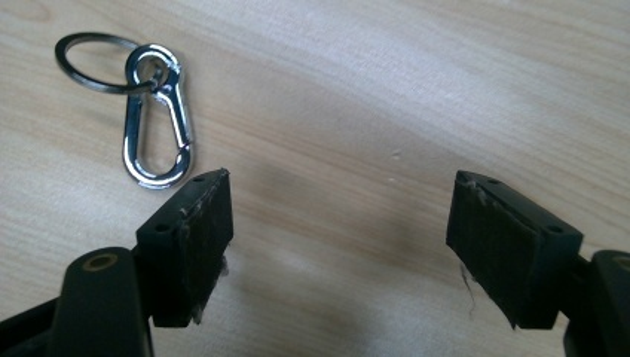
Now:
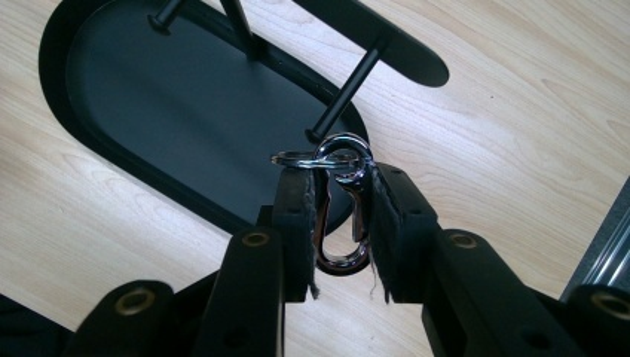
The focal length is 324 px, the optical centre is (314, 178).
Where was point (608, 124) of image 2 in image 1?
out of view
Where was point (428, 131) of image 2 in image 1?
out of view
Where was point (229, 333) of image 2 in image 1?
on the gripper
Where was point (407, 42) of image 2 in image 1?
moved
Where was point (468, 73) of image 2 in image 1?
out of view
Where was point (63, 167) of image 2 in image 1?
out of view
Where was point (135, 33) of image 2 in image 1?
out of view
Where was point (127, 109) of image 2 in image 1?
out of view
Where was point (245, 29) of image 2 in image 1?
out of view
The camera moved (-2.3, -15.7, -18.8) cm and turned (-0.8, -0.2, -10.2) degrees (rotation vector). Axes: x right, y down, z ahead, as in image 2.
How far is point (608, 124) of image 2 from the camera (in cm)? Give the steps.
Same point in image 1: out of view, so can't triangulate
Depth by eye ≈ 31.2 cm
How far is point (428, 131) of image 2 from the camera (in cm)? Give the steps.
Same point in image 1: out of view, so can't triangulate
Depth by eye ≈ 30.6 cm
